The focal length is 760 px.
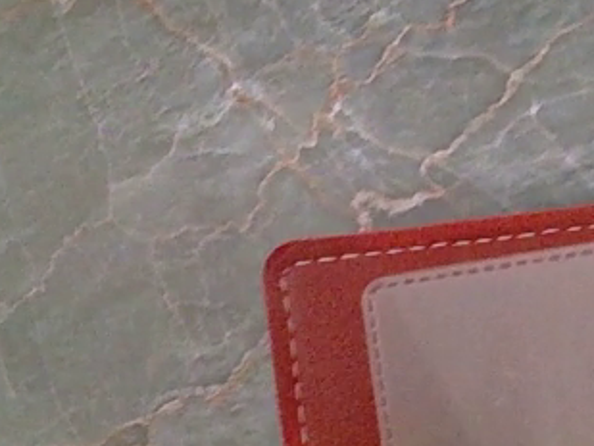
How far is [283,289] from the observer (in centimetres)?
12.0

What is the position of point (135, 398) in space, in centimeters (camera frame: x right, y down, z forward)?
(-2.8, 3.1, 13.3)

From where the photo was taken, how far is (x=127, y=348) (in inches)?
5.25

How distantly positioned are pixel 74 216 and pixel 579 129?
8.7cm

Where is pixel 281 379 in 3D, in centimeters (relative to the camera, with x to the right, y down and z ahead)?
(-0.2, 2.5, 12.1)

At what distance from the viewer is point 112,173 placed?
0.445ft

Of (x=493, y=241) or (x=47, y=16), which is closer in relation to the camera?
(x=493, y=241)

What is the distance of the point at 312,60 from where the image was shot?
12.2 cm

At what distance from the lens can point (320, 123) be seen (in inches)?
4.78

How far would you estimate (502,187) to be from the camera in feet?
0.361

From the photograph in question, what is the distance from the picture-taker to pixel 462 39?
0.371ft

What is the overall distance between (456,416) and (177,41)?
76mm

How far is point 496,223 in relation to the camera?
0.107 m

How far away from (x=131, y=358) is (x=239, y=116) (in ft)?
0.149

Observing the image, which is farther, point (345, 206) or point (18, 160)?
point (18, 160)

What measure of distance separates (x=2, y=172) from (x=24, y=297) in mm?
23
